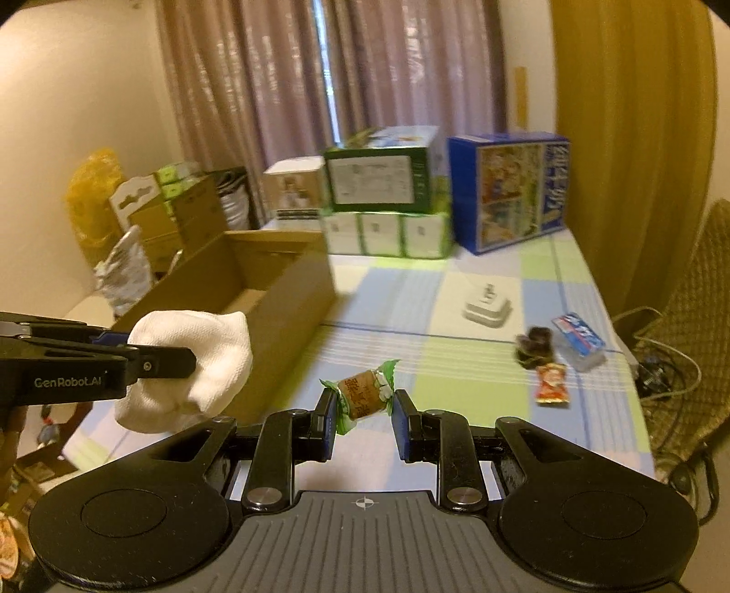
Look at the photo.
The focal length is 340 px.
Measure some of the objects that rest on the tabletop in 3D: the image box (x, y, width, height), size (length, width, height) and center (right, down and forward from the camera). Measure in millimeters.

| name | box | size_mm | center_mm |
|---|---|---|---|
| red candy packet | [535, 363, 34, 41] | [66, 43, 16] | [238, 109, 378] |
| dark brown object | [516, 326, 38, 43] | [50, 48, 31] | [229, 68, 423] |

